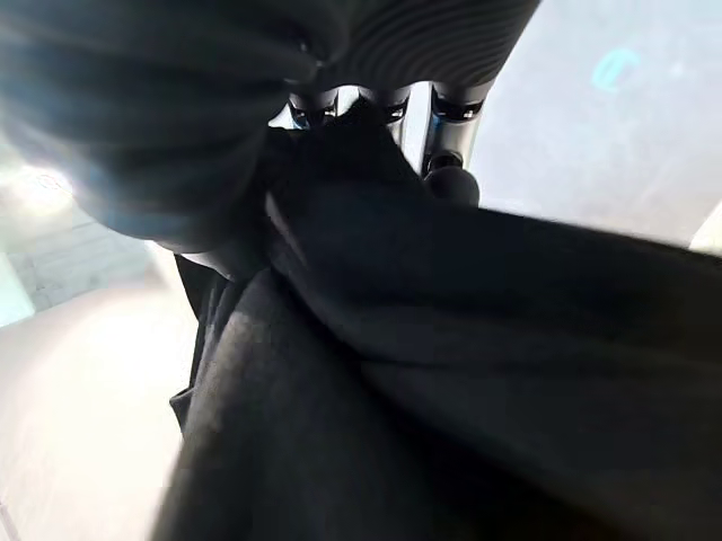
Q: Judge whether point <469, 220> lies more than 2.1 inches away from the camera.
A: yep
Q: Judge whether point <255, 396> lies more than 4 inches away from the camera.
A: nope
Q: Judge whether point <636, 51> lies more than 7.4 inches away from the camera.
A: yep
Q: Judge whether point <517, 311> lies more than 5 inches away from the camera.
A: nope
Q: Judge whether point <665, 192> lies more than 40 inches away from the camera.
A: nope
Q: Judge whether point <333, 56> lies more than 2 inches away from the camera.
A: yep
